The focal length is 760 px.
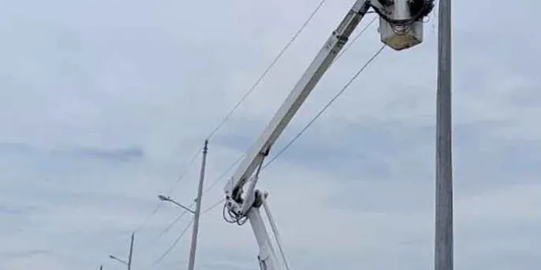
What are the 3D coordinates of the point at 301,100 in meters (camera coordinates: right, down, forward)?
(0.70, -0.79, 17.20)

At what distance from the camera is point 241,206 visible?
19.0 metres

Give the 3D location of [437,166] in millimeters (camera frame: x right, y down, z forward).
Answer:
(2215, 416, 9973)

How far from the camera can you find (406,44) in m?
12.7

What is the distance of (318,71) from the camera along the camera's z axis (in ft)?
54.1

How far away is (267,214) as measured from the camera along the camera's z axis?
1839 cm

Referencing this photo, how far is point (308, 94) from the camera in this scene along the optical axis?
17.1m

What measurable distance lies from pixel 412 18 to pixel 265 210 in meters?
7.55

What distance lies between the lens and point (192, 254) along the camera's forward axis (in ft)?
106

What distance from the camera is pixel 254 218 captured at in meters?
18.6

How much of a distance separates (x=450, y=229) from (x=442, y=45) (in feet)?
8.34

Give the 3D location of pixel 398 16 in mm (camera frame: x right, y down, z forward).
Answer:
(2111, -1950, 12458)

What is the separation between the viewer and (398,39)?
1267cm

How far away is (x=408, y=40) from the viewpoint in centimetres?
1260
